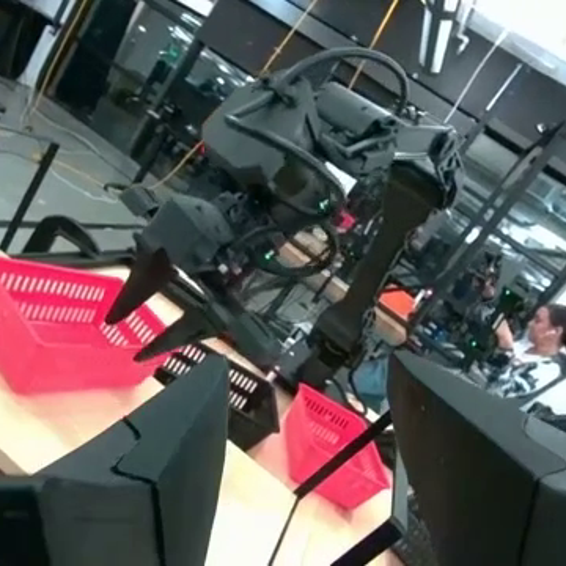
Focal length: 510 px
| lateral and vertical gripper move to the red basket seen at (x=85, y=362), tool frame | 151 millimetres left, then 140 millimetres down |
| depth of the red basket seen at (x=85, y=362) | 408 millimetres |
